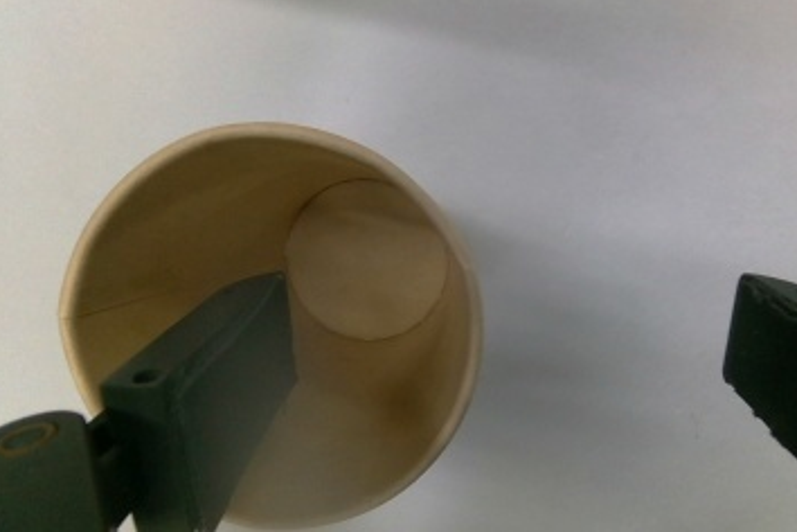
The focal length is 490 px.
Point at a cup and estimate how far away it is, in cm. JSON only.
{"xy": [370, 255], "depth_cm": 16.1}
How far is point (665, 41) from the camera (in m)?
0.15
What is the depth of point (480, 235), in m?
0.16
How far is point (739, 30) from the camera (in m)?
0.15
